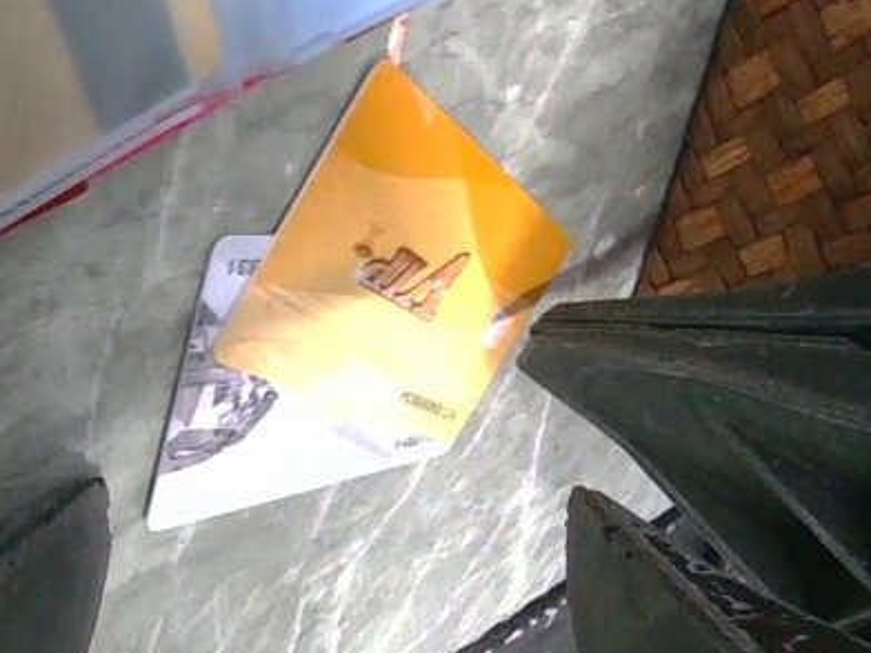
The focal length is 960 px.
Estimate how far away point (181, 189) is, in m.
0.14
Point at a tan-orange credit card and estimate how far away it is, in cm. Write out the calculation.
Pixel: (416, 256)
Edge pixels: (325, 409), (479, 144)
Span in the image = √((479 − 325)² + (409 − 144)²) = 306 px
Physical span ≈ 5.7 cm
Depth = focal length × physical span / span in the image = 960 × 5.7 / 306 = 17.9 cm
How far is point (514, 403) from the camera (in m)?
0.24
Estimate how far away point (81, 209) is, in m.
0.12
